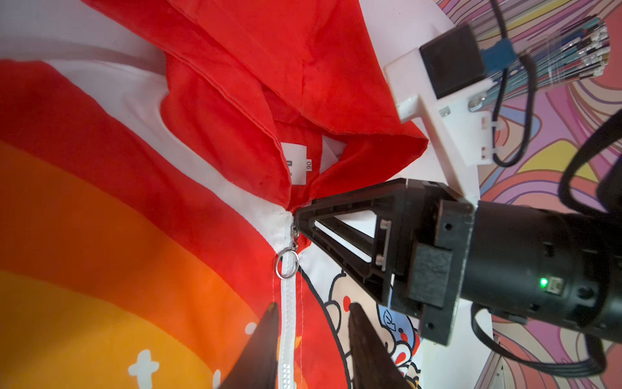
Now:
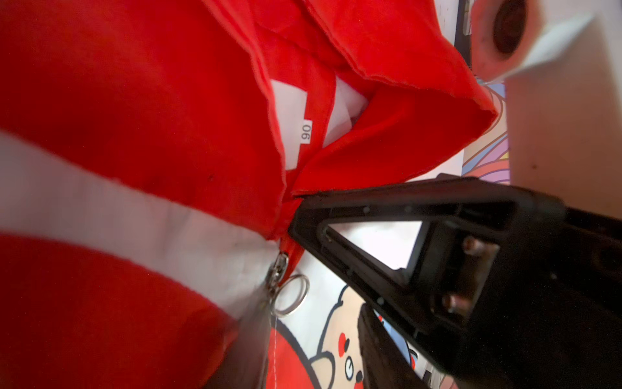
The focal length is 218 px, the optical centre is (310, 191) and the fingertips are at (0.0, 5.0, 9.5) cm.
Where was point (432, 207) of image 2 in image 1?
[361, 203]
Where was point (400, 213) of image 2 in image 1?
[347, 209]
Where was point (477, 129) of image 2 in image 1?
[416, 150]
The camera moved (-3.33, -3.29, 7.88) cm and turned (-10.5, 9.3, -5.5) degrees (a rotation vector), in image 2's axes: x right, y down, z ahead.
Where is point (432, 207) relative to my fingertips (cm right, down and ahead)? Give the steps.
In image 1: (361, 203)
Lens distortion: small
Corrected for the turn = (361, 203) rotated by (10.5, -9.3, 5.5) degrees = (325, 166)
Shift in x = 325 − 432 = -107 px
Pixels from centre = 325 − 310 = 15 px
Depth = (focal length × move right − pixels from centre × move ahead) ÷ shift = (218 × (-3.33) − 15 × 7.88) ÷ (-107) = (-725.94 − 118.2) ÷ (-107) = -844.14 ÷ (-107) = 7.9 cm
Right of the camera = (x − centre x) × depth ÷ focal length = (432 − 310) × 7.9 ÷ 218 = 4.4 cm
Down from the camera = (y − centre y) × depth ÷ focal length = (207 − 191) × 7.9 ÷ 218 = 0.6 cm
From the fingertips = (right, down, depth) − fingertips = (4.4, 0.6, 7.9) − (0.0, 5.0, 9.5) = (4.4, -4.4, -1.6) cm
Between the fingers? no
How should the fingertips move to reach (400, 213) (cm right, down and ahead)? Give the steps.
In image 1: (347, 209)
Lens distortion: small
Corrected for the turn = (347, 209) rotated by (10.5, -9.3, 5.5) degrees = (311, 171)
Shift in x = 311 − 400 = -89 px
Pixels from centre = 311 − 310 = 1 px
Depth = (focal length × move right − pixels from centre × move ahead) ÷ shift = (218 × (-3.33) − 1 × 7.88) ÷ (-89) = (-725.94 − 7.88) ÷ (-89) = -733.82 ÷ (-89) = 8.2 cm
Right of the camera = (x − centre x) × depth ÷ focal length = (400 − 310) × 8.2 ÷ 218 = 3.4 cm
Down from the camera = (y − centre y) × depth ÷ focal length = (213 − 191) × 8.2 ÷ 218 = 0.8 cm
From the fingertips = (right, down, depth) − fingertips = (3.4, 0.8, 8.2) − (0.0, 5.0, 9.5) = (3.4, -4.2, -1.3) cm
Between the fingers? no
